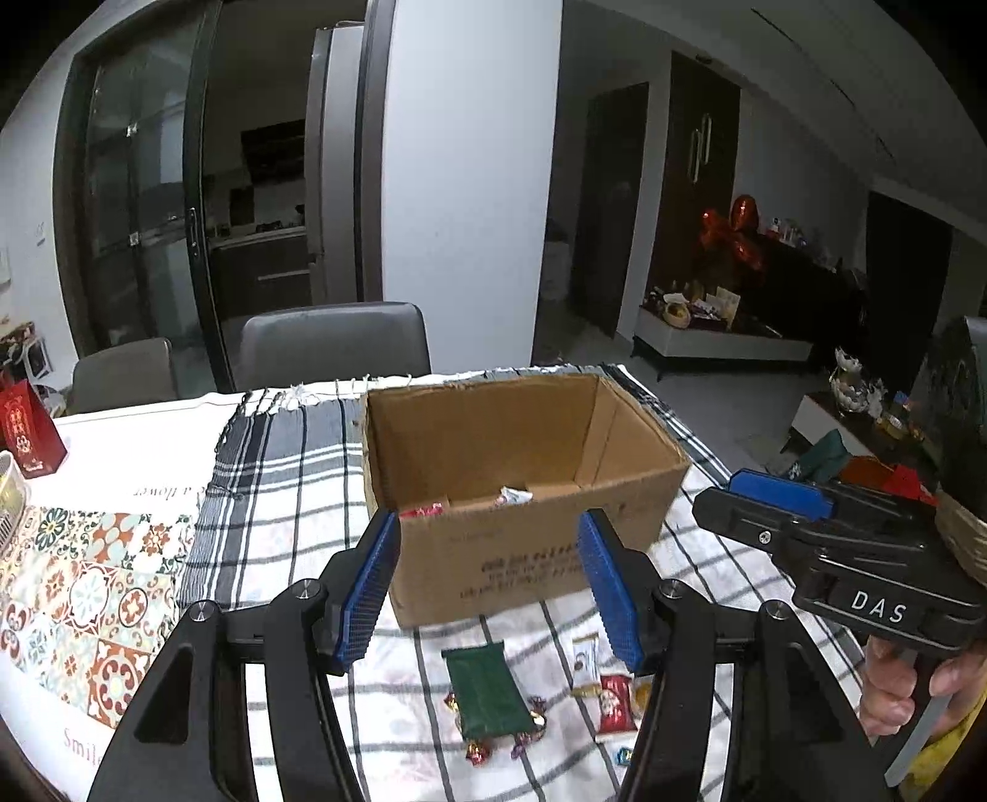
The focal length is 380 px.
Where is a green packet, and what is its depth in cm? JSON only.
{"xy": [491, 706], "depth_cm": 21.3}
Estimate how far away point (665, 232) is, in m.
2.097
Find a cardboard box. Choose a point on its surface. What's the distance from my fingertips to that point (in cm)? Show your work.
Where the fingertips would meet: pixel (488, 518), depth ≈ 13.1 cm
Cardboard box: pixel (574, 441), depth ≈ 40.6 cm
Forward = object depth - fingertip depth = 40.6 - 13.1 = 27.5 cm
Right of the fingertips ≈ 9.3 cm
Down from the fingertips ≈ -1.1 cm
Straight-line distance = √(forward² + right² + down²) = √(27.5² + 9.3² + (-1.1)²) = 29.1 cm
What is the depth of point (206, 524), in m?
0.341
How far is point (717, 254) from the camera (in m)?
2.168
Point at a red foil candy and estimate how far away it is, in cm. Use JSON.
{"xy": [615, 697], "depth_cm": 22.2}
